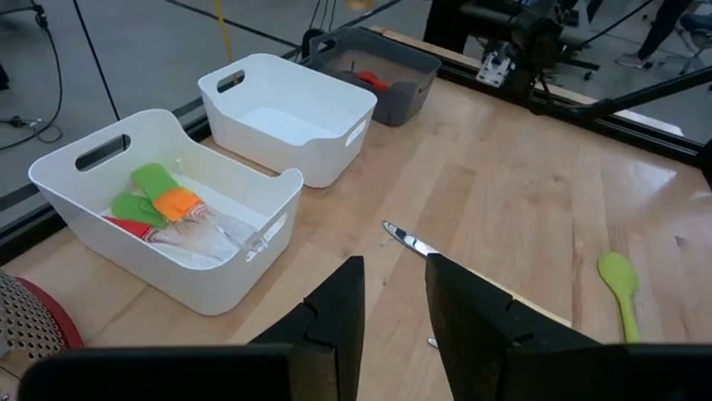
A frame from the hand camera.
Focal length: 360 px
Need depth of the point at column 285, row 310 from the camera. Measure in metres. Format: JSON
Answer: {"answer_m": 0.314}
How much distance separates the camera from the point at column 258, row 25, in metres? Format: JSON
Answer: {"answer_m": 3.057}
the depth at the point at column 97, row 339, in metres? Format: JSON
Answer: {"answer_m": 0.278}
